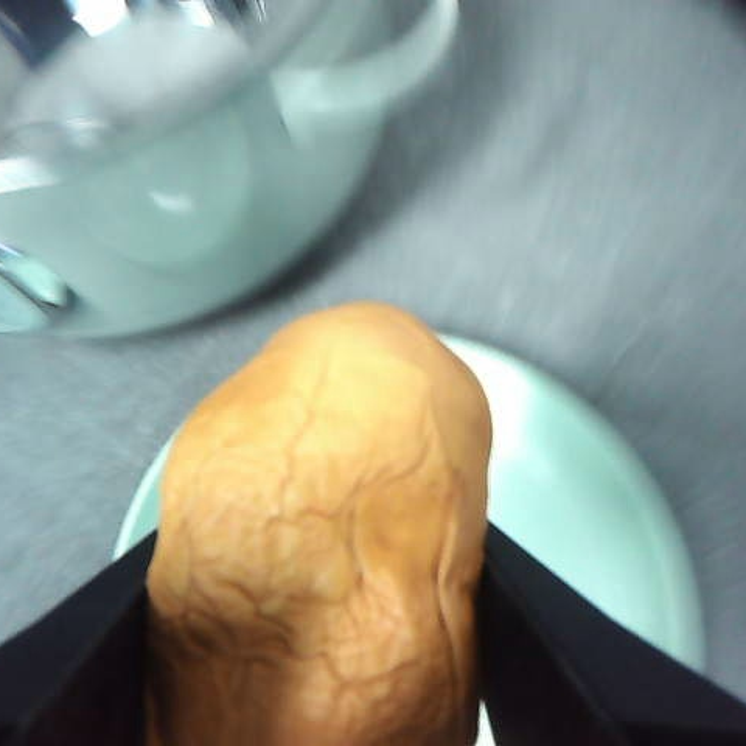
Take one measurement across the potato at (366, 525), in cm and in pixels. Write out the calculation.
Real size ≈ 4.5 cm
Opposite edges: (161, 523), (484, 527)
Apparent size = √((484 - 161)² + (527 - 523)²) = 323 px
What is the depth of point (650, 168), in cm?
31.1
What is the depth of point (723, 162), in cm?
30.7
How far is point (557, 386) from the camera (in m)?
0.27
